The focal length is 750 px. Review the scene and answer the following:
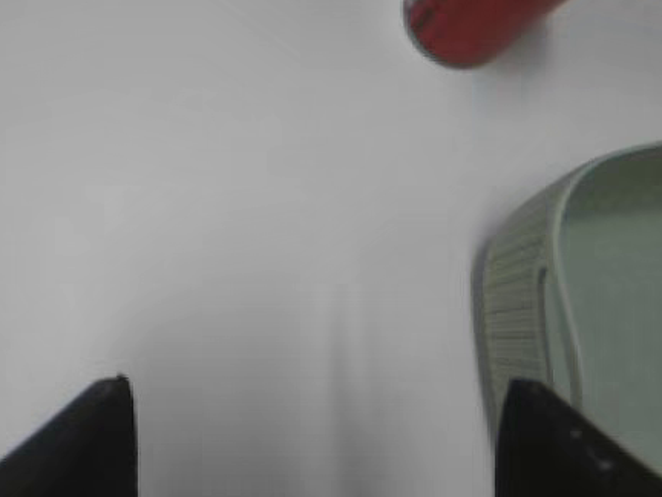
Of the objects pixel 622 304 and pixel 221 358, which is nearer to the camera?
pixel 221 358

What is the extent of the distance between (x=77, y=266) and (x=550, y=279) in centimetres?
18.2

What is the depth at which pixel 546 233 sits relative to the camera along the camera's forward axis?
0.841ft

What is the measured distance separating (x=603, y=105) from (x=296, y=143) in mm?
150

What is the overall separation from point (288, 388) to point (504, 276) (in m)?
0.100

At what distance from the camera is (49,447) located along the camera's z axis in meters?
0.093

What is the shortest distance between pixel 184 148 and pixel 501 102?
0.148 metres

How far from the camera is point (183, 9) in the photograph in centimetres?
32.5

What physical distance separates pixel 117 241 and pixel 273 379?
8.6 centimetres

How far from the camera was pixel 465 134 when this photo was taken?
347mm

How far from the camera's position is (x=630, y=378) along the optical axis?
1.130ft

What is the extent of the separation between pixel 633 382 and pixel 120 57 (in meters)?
0.267

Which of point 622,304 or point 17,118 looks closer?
point 17,118

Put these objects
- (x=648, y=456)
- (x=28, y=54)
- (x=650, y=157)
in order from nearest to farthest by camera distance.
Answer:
1. (x=650, y=157)
2. (x=28, y=54)
3. (x=648, y=456)

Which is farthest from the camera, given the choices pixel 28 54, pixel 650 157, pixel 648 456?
pixel 648 456

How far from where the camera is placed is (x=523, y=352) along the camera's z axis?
275 mm

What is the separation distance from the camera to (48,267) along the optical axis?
0.299 meters

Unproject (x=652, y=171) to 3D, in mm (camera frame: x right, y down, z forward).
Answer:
(130, -31, 310)

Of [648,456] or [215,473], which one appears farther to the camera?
[648,456]

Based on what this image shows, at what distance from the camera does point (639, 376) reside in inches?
13.60

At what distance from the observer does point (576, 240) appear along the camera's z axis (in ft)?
1.132

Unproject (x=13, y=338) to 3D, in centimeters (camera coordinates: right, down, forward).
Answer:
(-12.5, 3.5, 29.3)

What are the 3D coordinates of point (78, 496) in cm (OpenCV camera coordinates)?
(-3.1, 3.1, 9.3)
